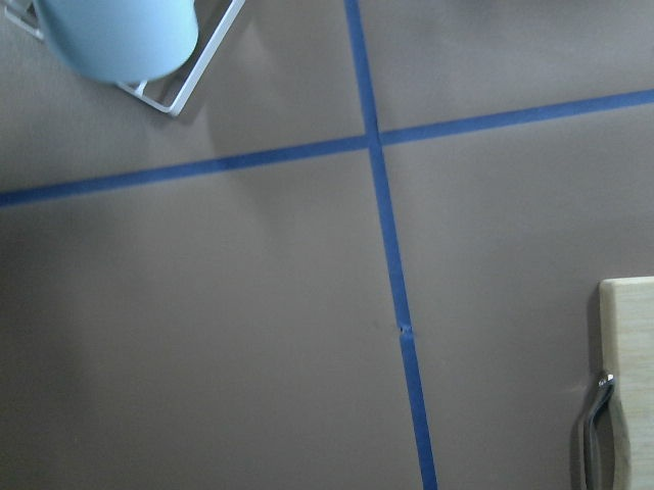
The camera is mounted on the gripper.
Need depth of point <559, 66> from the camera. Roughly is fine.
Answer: approximately 330 mm
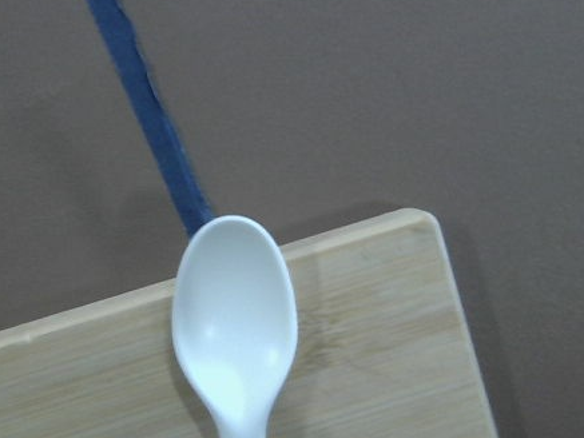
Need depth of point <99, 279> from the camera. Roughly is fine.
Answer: approximately 182 mm
